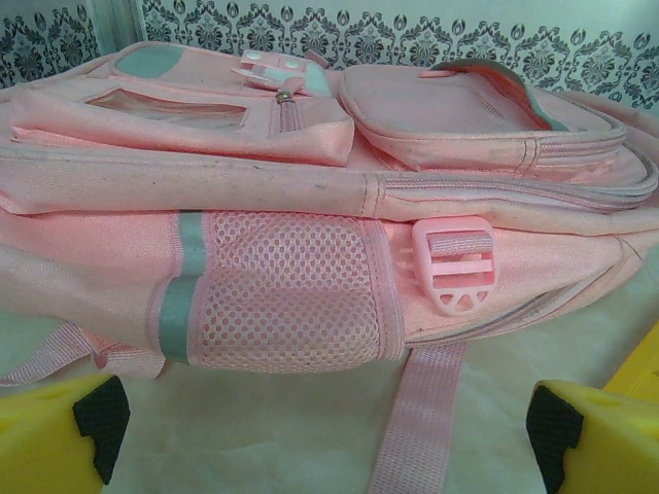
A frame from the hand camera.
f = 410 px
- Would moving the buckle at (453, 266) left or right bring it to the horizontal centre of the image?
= left
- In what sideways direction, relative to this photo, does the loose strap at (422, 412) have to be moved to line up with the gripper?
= left
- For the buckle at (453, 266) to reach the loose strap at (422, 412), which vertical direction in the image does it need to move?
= down
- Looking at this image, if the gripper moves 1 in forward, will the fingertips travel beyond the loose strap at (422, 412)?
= No.
